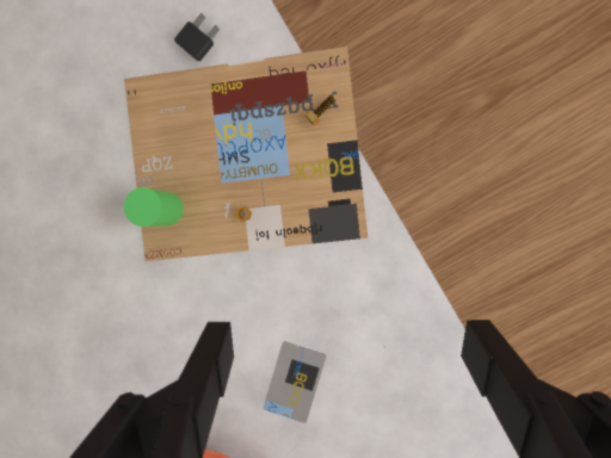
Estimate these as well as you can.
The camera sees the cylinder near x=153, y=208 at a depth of 0.410 metres.
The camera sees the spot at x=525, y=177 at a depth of 1.157 metres.
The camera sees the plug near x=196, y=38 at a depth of 0.452 metres.
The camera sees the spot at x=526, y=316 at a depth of 1.165 metres.
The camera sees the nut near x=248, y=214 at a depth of 0.454 metres.
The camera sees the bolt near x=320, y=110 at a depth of 0.442 metres.
